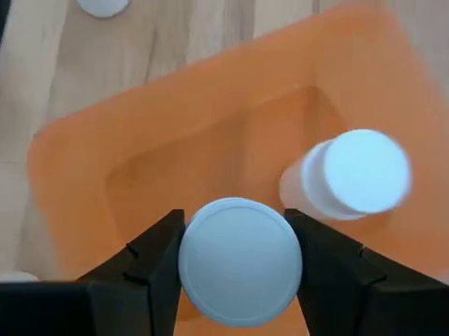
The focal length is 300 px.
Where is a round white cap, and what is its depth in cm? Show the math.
Position in the image: (367, 169)
Edge pixels: (334, 139), (399, 203)
Size in the image = √((399 - 334)² + (203 - 139)²) = 91 px
Real size ≈ 3.7 cm
Depth = focal length × real size / size in the image = 300 × 3.7 / 91 = 12.2 cm
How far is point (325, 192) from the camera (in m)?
0.13
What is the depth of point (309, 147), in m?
0.20
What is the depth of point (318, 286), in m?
0.08
